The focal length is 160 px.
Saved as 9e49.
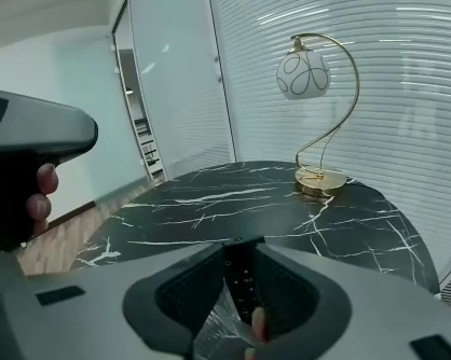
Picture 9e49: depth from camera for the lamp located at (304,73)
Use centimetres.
Approx. 27.7 centimetres.
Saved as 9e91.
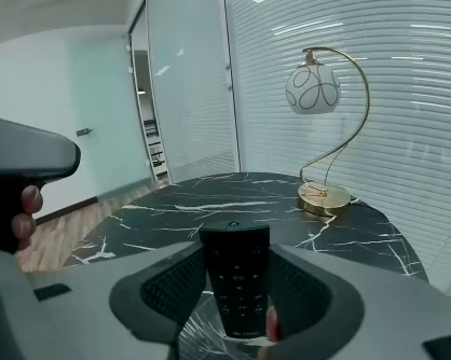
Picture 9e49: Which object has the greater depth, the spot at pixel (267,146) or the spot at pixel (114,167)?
The spot at pixel (114,167).
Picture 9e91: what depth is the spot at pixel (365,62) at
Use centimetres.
Approx. 28.9 centimetres.
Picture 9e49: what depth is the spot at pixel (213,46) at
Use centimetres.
Approx. 60.2 centimetres.
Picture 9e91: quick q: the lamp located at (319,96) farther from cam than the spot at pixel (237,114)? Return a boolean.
False
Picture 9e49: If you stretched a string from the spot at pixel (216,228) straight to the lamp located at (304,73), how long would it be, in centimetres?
Approx. 39.6 centimetres.
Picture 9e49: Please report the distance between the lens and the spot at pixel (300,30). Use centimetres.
Approx. 36.2 centimetres.
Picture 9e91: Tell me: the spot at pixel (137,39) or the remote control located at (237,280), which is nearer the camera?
The remote control located at (237,280).
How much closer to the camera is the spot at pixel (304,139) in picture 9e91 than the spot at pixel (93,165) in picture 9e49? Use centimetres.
144.5 centimetres.
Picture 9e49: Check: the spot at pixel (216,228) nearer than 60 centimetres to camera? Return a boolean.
True
